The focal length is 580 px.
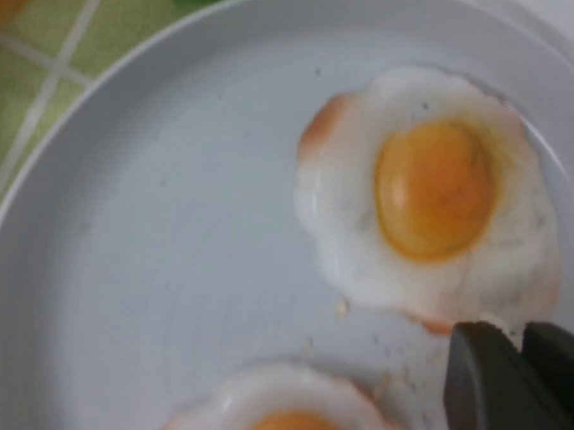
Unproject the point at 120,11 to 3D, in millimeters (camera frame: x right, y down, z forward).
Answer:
(-39, -48, 136)

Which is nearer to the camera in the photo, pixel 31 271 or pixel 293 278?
pixel 31 271

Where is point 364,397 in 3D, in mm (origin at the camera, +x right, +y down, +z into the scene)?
(20, 48, 151)

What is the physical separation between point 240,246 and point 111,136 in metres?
0.041

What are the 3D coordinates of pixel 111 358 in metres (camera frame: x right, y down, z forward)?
(-0.041, 0.033, 0.133)

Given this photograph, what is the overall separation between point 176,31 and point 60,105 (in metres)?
0.035

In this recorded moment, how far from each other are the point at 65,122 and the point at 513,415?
9.3cm

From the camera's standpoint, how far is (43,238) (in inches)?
4.67

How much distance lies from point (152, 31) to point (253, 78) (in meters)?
0.026

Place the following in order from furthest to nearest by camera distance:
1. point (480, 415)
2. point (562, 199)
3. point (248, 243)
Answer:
point (562, 199), point (248, 243), point (480, 415)

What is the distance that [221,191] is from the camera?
140 millimetres

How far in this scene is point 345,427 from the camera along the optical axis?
149 millimetres

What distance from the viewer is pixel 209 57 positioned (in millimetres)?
129

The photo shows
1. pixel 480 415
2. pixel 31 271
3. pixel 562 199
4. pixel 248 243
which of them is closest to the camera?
pixel 480 415

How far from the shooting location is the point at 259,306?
0.472ft

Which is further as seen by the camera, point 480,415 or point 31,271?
point 31,271

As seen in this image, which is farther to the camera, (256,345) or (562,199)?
(562,199)

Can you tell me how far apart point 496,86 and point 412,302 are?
0.061m

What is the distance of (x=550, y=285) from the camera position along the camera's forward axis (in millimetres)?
168

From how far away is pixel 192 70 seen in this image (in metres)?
0.128

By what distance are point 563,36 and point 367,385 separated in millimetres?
107

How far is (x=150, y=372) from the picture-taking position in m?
0.136

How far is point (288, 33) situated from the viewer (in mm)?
135
